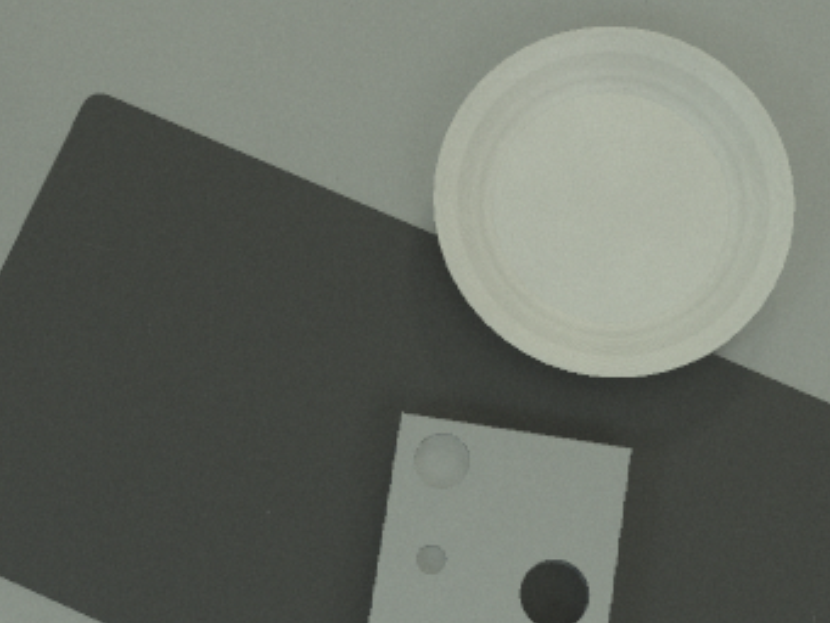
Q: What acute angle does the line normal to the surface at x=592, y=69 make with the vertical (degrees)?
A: 30 degrees.
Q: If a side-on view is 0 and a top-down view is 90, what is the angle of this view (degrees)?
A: 79 degrees.
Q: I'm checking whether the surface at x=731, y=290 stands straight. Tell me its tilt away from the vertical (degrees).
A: 60 degrees.
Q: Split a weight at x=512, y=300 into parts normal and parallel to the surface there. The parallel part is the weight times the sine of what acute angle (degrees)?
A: 30 degrees.
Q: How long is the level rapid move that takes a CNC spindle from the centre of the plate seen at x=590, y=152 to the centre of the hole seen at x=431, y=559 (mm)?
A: 175mm.
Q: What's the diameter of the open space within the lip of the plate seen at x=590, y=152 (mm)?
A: 155mm.
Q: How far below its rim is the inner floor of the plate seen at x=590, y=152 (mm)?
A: 15mm.
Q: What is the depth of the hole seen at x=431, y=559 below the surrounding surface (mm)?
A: 5mm.
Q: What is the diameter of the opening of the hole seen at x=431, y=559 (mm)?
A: 13mm.
